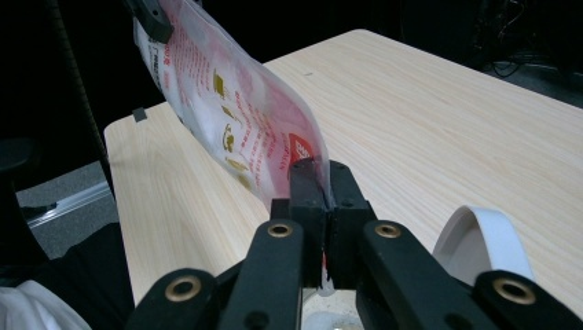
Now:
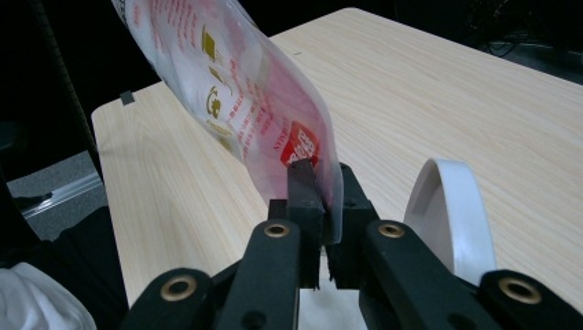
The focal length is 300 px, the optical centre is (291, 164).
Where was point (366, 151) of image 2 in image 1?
[379, 176]
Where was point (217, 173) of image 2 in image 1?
[230, 195]
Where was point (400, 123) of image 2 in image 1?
[413, 147]
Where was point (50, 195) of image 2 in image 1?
[54, 206]
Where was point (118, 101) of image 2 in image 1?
[131, 117]
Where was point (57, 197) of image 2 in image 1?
[61, 208]
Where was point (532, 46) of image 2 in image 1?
[537, 66]
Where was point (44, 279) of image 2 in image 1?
[52, 299]
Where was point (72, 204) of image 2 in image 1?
[76, 215]
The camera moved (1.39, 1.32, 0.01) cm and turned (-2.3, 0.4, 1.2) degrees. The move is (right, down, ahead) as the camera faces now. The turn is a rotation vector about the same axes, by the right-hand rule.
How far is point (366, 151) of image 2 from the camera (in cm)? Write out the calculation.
Match in image 1: (379, 176)
Lens distortion: small
Corrected for the turn = (379, 176) rotated by (2.3, -0.4, -1.2) degrees = (377, 162)
Shift in x = 377 - 366 = 11 px
Pixels from centre = 377 - 291 = 86 px
Depth = (focal length * move right - pixels from centre * move ahead) / shift = (300 * 1.39 - 86 * 0.01) / 11 = (417 - 0.86) / 11 = 416.14 / 11 = 37.8 cm
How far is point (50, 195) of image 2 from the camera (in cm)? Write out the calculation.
Match in image 1: (54, 206)
Lens distortion: small
Corrected for the turn = (54, 206) rotated by (2.3, -0.4, -1.2) degrees = (53, 199)
Shift in y = 199 - 195 = 4 px, too small to triangulate
Depth ~ 121.2 cm
